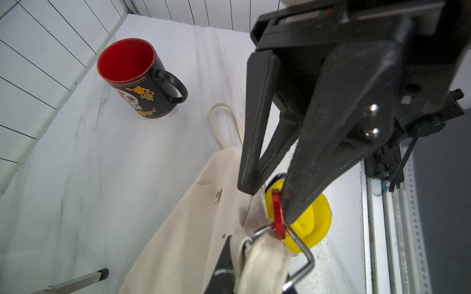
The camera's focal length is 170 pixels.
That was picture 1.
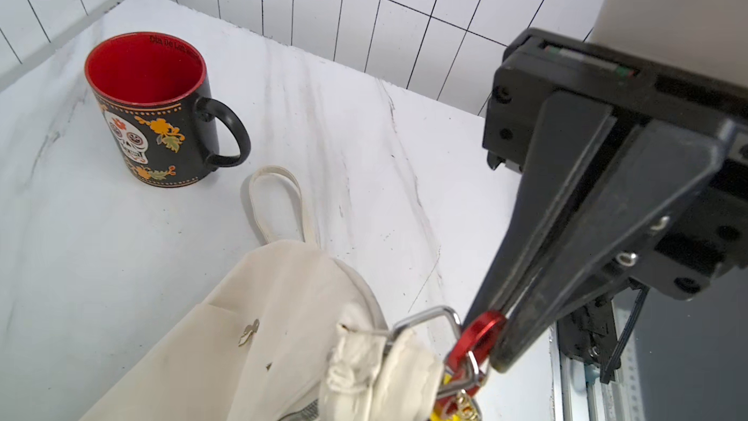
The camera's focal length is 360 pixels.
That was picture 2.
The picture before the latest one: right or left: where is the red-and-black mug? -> Left
